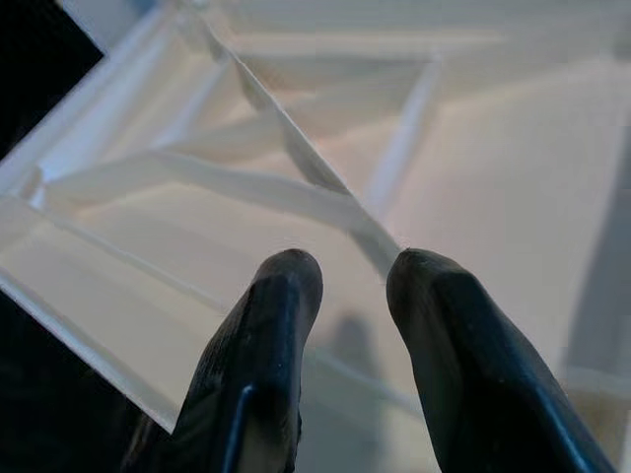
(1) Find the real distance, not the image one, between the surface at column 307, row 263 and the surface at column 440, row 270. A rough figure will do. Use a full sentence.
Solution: The real-world distance between the surface at column 307, row 263 and the surface at column 440, row 270 is approximately 1 inch.
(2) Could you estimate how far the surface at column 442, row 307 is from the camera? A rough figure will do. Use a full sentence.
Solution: From the viewpoint of this photo, the surface at column 442, row 307 is 3 inches away.
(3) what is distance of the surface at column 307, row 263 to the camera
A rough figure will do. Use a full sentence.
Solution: Relative to the camera, the surface at column 307, row 263 sits at a depth of 4 inches.
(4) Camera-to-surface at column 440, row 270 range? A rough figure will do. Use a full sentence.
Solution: Relative to the camera, the surface at column 440, row 270 sits at a depth of 3 inches.
